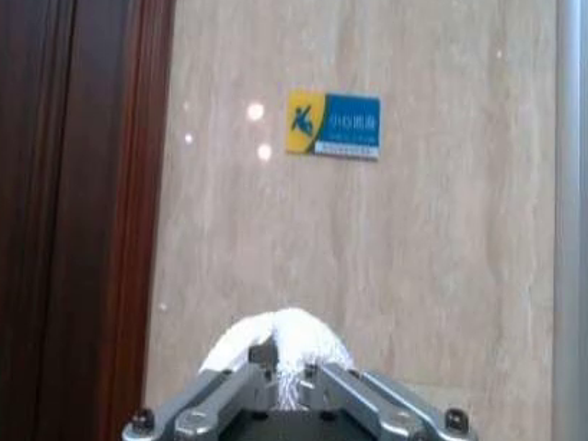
1. I want to know how far pixel (15, 20) is from the camera. I need it in centimetres.
69.0
2. In this picture, how far from the camera is pixel (3, 427)? I need it in centimetres.
64.3
3. Straight-line distance, pixel (508, 296) to pixel (545, 338)? I need it in centimetres.
5.6
4. How distant is pixel (286, 257) from pixel (3, 427)? I need it in centimetres.
45.4
